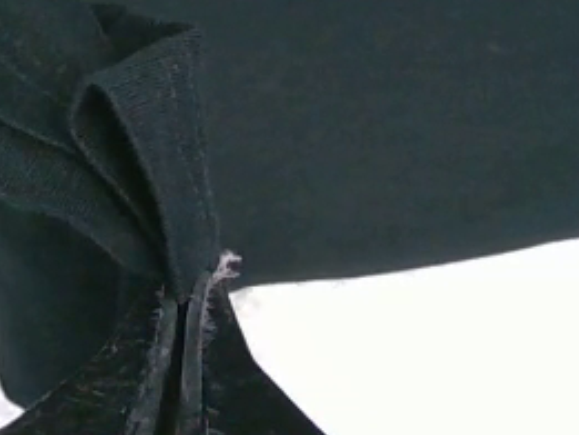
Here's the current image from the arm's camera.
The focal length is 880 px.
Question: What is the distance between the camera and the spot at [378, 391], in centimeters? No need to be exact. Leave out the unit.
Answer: 30

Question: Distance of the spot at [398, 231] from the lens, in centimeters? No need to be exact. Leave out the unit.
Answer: 28

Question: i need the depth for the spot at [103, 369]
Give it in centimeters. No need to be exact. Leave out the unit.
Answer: 10

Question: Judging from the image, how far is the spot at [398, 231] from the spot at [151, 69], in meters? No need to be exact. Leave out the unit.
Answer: 0.13

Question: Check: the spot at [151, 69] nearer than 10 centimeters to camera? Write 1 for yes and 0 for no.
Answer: 0

